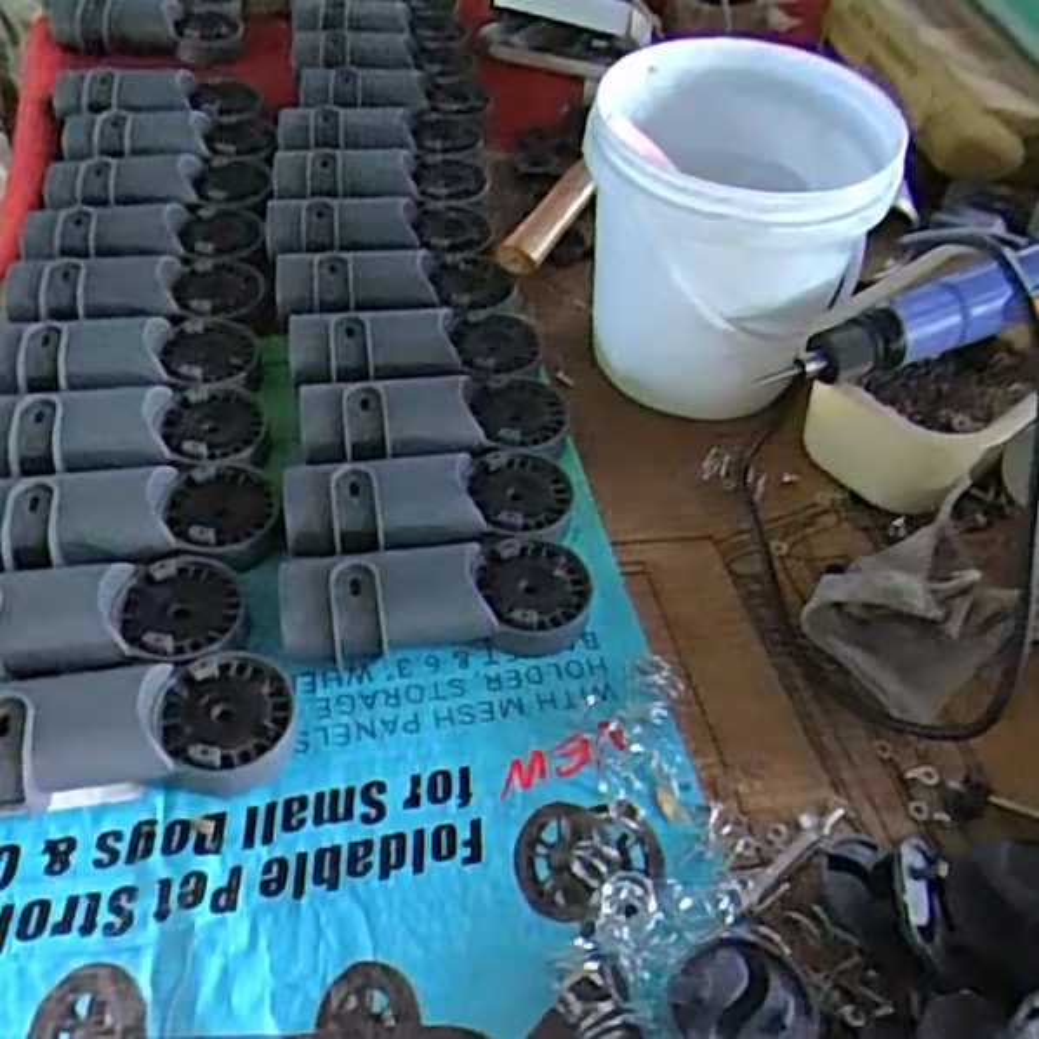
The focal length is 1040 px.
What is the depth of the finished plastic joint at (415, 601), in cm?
54.9
